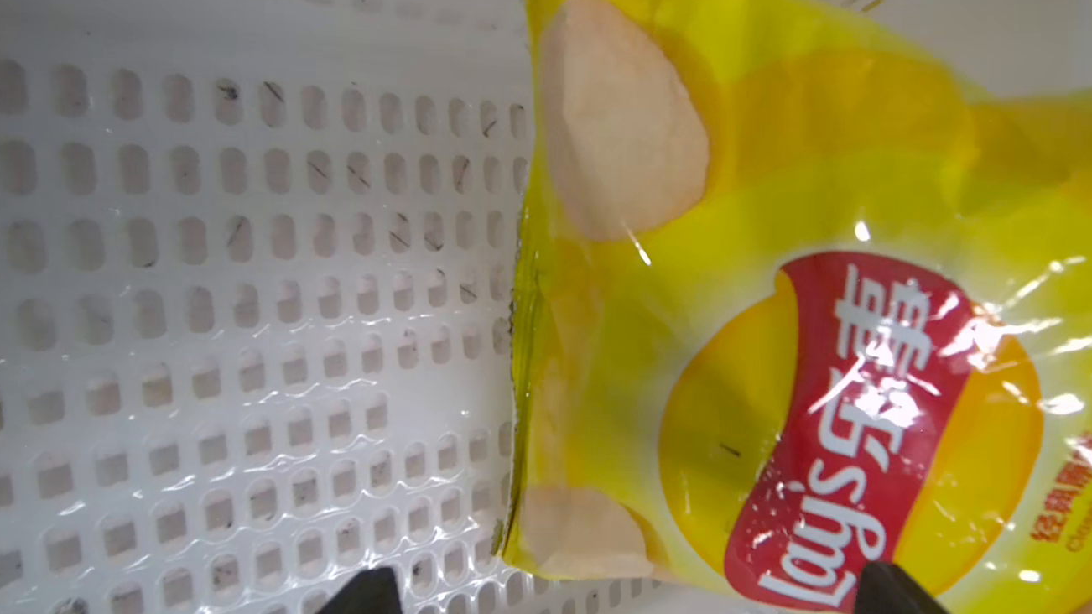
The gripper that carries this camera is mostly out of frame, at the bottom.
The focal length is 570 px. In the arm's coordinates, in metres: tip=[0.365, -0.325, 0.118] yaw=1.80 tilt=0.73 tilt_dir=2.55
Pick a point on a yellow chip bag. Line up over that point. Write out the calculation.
Yellow chip bag: pixel (1037, 350)
Going straight down, the gripper lands at: (462, 458)
Offset right in the image: about 0.053 m
Offset up in the image: about 0.039 m
Image right, in the arm's axes = (cos(yaw), sin(yaw)) = (cos(1.80), sin(1.80)) = (-0.227, 0.974)
Image up, in the arm's axes = (-sin(yaw), cos(yaw)) = (-0.974, -0.227)
Move = offset right * image right + offset up * image up = 0.053 * (-0.227, 0.974) + 0.039 * (-0.974, -0.227) = (-0.050, 0.043) m
Goal = tip + move = (0.365, -0.325) + (-0.050, 0.043) = (0.315, -0.282) m
Length of the move = sqrt((-0.050)^2 + 0.043^2) = 0.066 m
Already lined up (within 0.02 m)? 0.066 >= 0.02, so no
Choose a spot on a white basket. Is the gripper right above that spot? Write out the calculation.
White basket: pixel (182, 88)
Going straight down, the gripper lands at: (462, 458)
Offset right in the image: about -0.067 m
Offset up in the image: about 0.094 m
Image right, in the arm's axes = (cos(yaw), sin(yaw)) = (cos(1.80), sin(1.80)) = (-0.227, 0.974)
Image up, in the arm's axes = (-sin(yaw), cos(yaw)) = (-0.974, -0.227)
Move = offset right * image right + offset up * image up = -0.067 * (-0.227, 0.974) + 0.094 * (-0.974, -0.227) = (-0.076, -0.087) m
Goal = tip + move = (0.365, -0.325) + (-0.076, -0.087) = (0.289, -0.412) m
Length of the move = sqrt((-0.076)^2 + (-0.087)^2) = 0.116 m
Lined up (within 0.02 m)? 0.116 >= 0.02, so no
